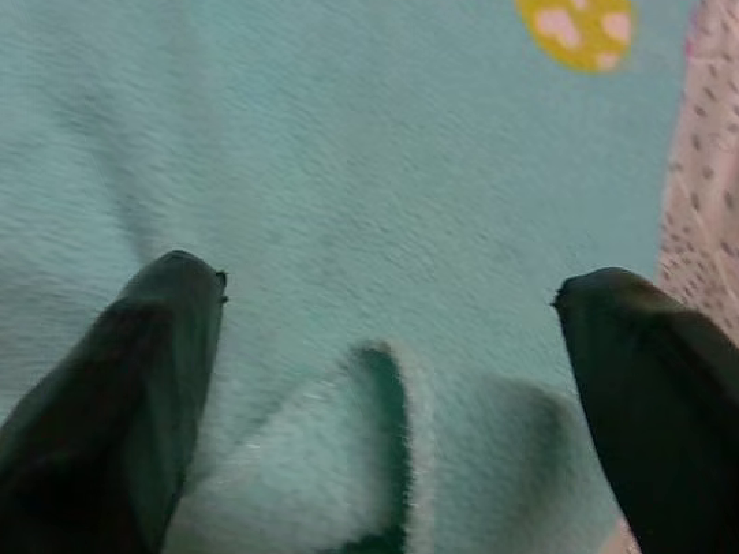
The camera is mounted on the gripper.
Could you check if the point at (52, 341) is closer to the camera than 0.05 m?
1) No 2) Yes
1)

Looking at this photo, what's the depth of the point at (563, 97)?
1) 0.215 m 2) 0.145 m
1)

Of the point at (157, 191) and the point at (538, 122), which one is farther from the camera?
1) the point at (157, 191) 2) the point at (538, 122)
2)

how about the point at (571, 213), is it farther than 0.5 m from the camera
1) No 2) Yes
1)

How far away from the viewer does the point at (208, 228) sit?
1) 0.126 m 2) 0.559 m 3) 0.265 m
1)

Guess how far the point at (150, 300) is from the lens.
1) 0.074 m 2) 0.029 m 3) 0.046 m
1)

